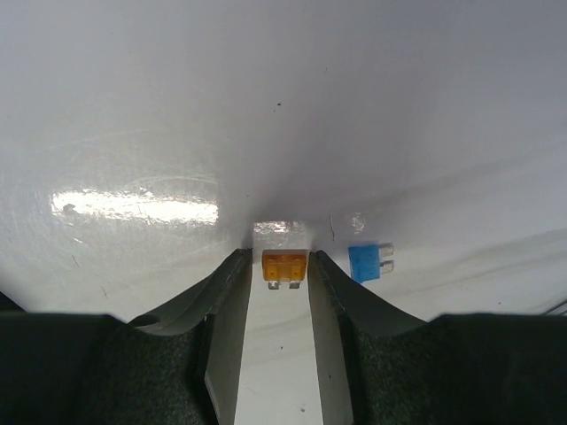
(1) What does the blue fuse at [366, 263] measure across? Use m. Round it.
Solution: Close to 0.02m.
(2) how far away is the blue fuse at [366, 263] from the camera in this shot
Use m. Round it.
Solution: I'd estimate 0.15m.
